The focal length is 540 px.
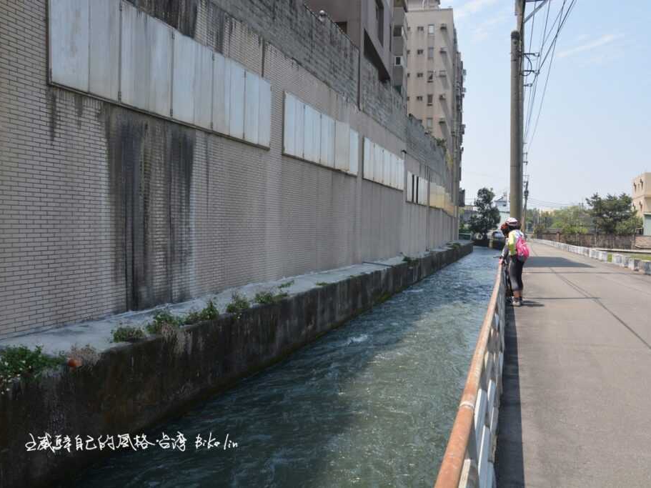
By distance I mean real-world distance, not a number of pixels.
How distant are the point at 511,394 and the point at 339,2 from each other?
22971mm

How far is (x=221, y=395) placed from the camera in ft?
30.1

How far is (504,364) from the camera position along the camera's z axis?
8.21m

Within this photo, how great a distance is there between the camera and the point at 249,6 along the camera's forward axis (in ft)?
43.1

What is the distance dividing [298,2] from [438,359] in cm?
1108

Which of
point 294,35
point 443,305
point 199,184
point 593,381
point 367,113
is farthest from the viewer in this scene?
point 367,113

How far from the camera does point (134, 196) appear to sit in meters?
9.16

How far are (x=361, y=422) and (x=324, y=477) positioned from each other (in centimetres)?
171

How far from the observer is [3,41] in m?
6.89

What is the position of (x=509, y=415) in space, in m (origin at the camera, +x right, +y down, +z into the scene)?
(2.11, 1.97, 6.10)

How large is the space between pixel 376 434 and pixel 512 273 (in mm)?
7685

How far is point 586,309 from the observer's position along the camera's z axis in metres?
13.2

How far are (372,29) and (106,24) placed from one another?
21.0 meters

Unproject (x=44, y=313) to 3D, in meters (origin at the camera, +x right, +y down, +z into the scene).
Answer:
(-3.84, 0.95, 7.43)

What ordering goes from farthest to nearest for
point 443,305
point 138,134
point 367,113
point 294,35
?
point 367,113 → point 443,305 → point 294,35 → point 138,134

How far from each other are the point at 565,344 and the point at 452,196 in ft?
172

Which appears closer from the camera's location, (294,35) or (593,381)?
(593,381)

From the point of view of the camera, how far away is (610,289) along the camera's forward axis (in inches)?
711

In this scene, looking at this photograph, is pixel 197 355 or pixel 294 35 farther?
pixel 294 35

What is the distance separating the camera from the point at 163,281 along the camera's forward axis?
10031mm

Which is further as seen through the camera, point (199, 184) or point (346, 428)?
point (199, 184)

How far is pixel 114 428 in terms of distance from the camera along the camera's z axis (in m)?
6.68

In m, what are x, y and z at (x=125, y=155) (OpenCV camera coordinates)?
(-3.33, -1.48, 9.00)
